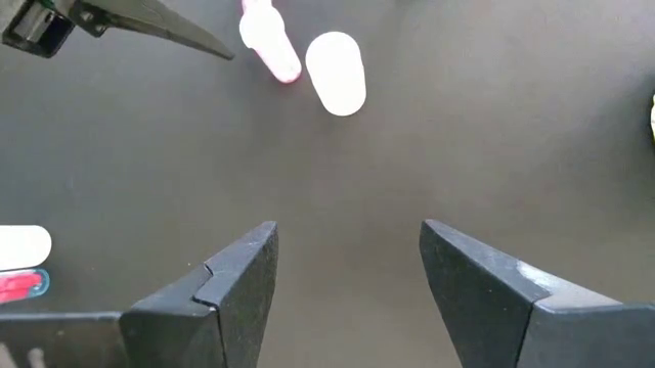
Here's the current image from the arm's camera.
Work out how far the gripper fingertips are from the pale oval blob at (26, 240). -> Roughly 28.7cm.
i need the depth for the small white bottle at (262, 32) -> It's roughly 19.8cm from the lens.
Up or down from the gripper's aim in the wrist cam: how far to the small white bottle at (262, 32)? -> Nudge it 7.1cm up.
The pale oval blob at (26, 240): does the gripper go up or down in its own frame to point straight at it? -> The gripper should go down.
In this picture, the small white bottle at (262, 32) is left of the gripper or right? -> Going by the photo, left.
